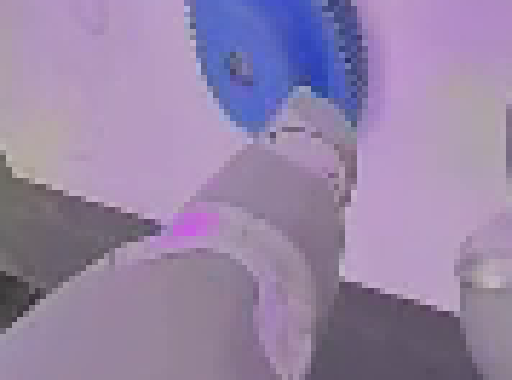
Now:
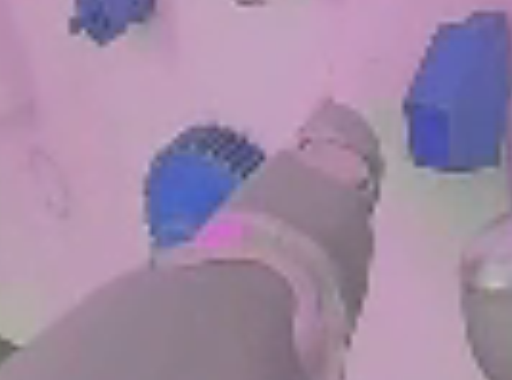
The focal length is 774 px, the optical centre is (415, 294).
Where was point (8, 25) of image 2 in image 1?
out of view
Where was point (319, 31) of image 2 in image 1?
out of view
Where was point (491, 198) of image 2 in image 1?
out of view
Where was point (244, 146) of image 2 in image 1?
out of view
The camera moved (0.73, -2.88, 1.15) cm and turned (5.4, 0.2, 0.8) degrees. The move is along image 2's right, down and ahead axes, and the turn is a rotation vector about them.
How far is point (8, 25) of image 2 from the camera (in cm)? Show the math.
In image 1: out of view, so can't triangulate
Depth ≈ 22.1 cm
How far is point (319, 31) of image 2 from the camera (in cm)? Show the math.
In image 1: out of view, so can't triangulate
Depth ≈ 15.6 cm
